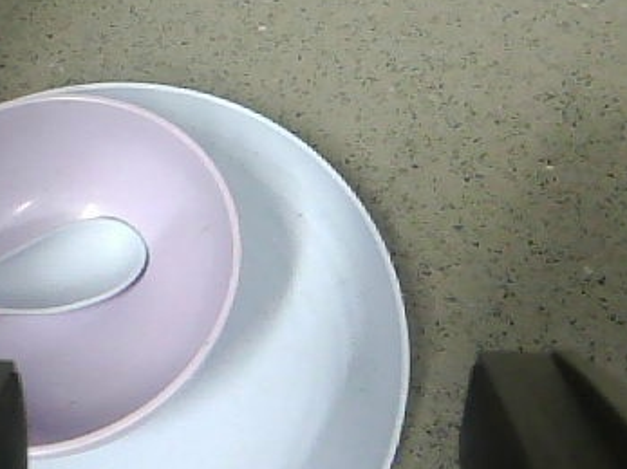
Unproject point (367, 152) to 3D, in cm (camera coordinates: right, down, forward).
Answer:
(2.4, -3.7, 39.6)

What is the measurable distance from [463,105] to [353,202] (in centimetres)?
9.5

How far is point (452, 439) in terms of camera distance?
13.34 inches

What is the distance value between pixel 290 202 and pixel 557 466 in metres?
0.271

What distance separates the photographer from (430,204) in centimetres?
38.5

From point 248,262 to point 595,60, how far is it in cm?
19.7

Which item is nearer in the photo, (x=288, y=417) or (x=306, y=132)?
(x=288, y=417)

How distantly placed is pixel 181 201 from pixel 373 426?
0.355 feet

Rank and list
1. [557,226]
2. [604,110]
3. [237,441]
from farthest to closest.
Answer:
[604,110]
[557,226]
[237,441]

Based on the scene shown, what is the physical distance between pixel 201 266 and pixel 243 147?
0.194 feet

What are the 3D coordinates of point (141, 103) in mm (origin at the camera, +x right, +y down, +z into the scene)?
(-72, -56, 371)

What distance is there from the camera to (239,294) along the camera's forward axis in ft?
1.152

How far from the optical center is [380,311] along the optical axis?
335mm

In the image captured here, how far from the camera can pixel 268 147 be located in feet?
1.192

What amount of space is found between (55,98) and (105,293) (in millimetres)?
79

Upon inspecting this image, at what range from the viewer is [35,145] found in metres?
0.340

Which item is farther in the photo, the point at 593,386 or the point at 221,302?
the point at 221,302

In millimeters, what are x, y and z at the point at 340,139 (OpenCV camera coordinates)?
(12, -42, 398)

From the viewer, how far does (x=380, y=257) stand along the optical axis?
339mm

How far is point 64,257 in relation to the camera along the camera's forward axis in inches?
13.84

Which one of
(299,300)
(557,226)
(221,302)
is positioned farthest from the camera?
(557,226)

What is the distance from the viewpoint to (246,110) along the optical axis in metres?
0.365

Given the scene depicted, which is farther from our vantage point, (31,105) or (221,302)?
(31,105)
